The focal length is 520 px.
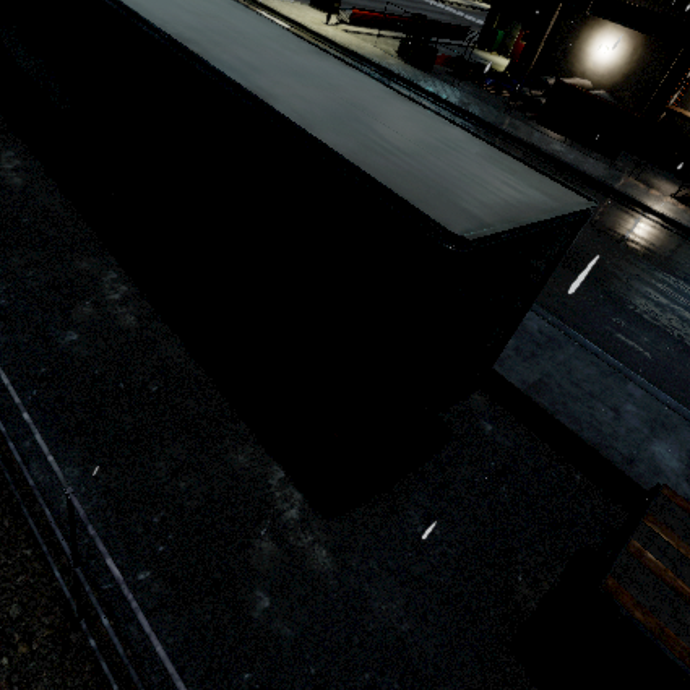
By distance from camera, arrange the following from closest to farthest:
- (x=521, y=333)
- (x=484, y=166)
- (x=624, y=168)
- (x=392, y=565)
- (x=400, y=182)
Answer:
1. (x=400, y=182)
2. (x=484, y=166)
3. (x=392, y=565)
4. (x=521, y=333)
5. (x=624, y=168)

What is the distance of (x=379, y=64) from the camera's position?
25084 mm

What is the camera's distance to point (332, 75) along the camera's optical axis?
690 centimetres

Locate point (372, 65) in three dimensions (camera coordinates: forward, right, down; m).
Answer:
(25.32, 1.32, -13.83)

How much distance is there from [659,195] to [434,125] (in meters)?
18.7

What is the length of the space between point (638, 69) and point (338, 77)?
92.1ft

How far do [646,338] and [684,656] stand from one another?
8.84 m

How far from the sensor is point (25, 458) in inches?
227

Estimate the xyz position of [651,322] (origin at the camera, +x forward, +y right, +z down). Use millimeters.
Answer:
(12833, 7384, -581)

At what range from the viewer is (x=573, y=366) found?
390 inches

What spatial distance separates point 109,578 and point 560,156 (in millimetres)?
21996

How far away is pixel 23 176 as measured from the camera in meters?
10.2

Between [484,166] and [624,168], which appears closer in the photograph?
[484,166]

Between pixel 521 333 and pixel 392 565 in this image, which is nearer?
pixel 392 565

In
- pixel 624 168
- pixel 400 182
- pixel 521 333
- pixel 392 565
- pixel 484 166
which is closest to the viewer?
pixel 400 182

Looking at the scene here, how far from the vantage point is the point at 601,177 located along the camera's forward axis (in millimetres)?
20541

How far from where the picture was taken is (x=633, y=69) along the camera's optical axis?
1092 inches

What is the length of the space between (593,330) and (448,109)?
597 inches

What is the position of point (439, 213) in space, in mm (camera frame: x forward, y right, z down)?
(4397, 788, -1122)

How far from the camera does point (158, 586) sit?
5363mm

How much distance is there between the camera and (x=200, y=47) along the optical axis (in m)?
6.19

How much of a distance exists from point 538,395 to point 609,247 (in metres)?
9.16
